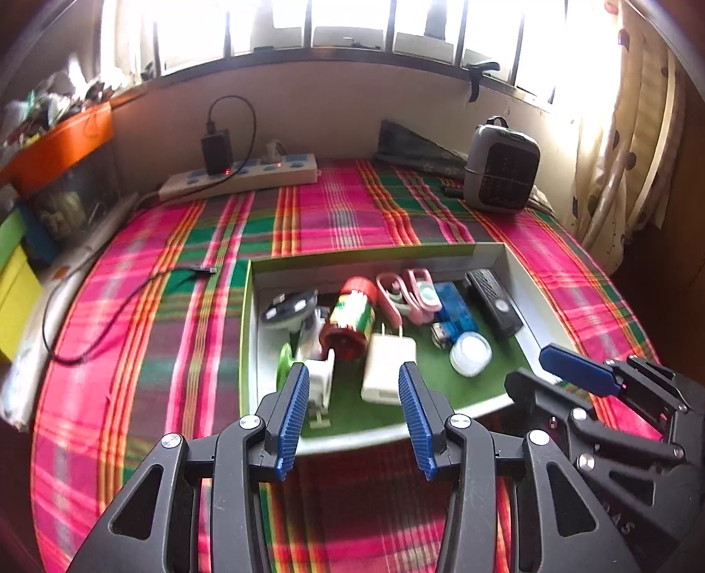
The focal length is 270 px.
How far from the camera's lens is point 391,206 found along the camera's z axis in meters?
0.345

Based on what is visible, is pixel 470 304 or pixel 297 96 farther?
pixel 297 96

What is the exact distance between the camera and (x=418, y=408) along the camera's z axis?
86mm

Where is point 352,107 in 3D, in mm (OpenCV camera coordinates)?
(1, -338, 391)

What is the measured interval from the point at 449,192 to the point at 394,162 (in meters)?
0.130

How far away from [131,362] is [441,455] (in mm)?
234

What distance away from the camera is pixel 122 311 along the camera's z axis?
20.0 cm

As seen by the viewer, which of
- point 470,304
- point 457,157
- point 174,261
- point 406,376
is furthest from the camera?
point 457,157

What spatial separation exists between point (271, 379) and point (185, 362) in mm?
74

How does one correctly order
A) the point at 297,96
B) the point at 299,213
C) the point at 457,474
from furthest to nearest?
the point at 297,96
the point at 299,213
the point at 457,474

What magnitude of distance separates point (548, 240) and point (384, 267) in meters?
0.304

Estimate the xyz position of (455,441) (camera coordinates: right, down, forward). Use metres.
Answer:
(0.032, 0.044, 0.072)

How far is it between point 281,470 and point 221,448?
1.9 cm

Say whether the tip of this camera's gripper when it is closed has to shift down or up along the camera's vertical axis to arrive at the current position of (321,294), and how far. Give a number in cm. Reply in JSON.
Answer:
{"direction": "up", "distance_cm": 3.9}

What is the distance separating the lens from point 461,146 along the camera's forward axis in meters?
0.458

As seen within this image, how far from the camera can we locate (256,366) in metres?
0.178

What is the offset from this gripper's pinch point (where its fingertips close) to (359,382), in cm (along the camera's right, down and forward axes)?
(0.5, 2.1, 4.6)

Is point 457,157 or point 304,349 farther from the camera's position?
point 457,157

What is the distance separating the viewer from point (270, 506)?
0.119 m

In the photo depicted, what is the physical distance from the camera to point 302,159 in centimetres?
38.8

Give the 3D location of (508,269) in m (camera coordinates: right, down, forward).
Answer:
(0.157, -0.030, 0.238)

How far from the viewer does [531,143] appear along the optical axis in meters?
0.279

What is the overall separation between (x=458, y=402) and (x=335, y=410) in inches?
3.32

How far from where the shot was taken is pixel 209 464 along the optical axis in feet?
0.205

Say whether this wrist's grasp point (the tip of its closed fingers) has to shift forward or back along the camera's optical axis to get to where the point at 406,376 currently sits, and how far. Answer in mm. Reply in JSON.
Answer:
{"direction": "back", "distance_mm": 24}

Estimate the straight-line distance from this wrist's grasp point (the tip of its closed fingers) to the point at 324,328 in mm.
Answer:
47

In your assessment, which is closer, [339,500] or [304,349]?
[339,500]
